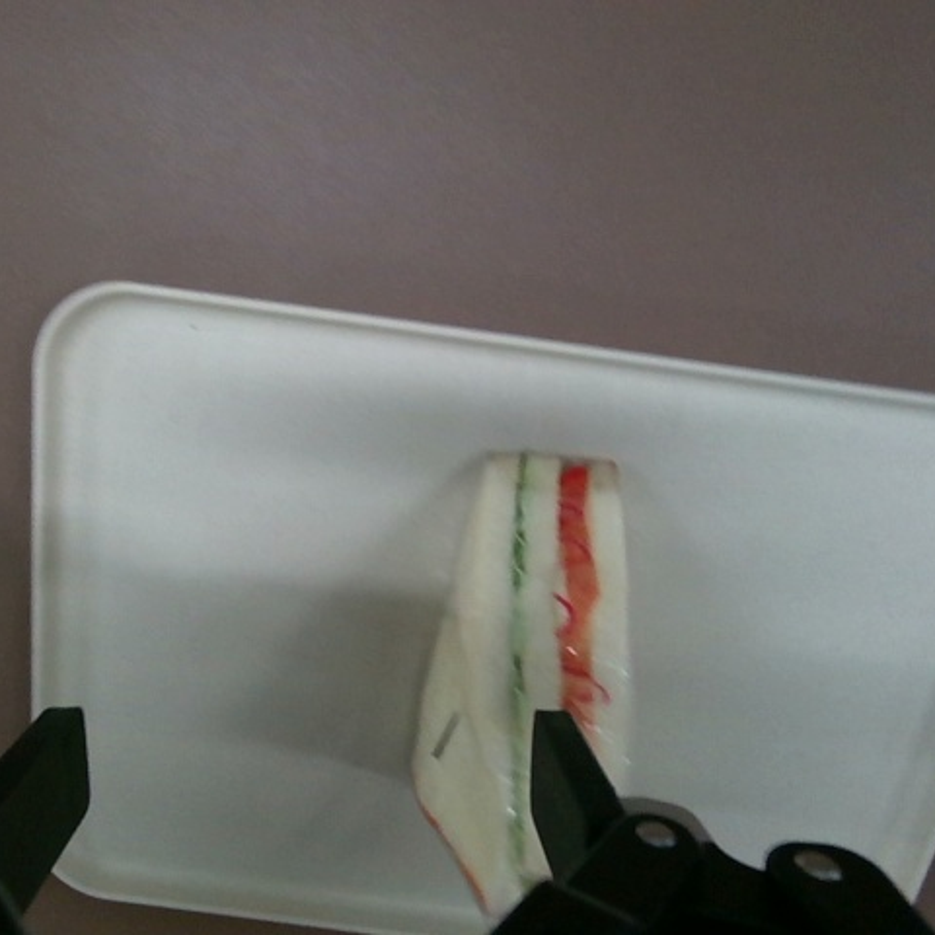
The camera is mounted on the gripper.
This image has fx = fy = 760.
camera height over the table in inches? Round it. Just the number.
11
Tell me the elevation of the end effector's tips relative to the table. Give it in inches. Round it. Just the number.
5
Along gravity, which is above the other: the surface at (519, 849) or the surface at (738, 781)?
surface at (519, 849)
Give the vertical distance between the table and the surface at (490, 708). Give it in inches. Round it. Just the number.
2
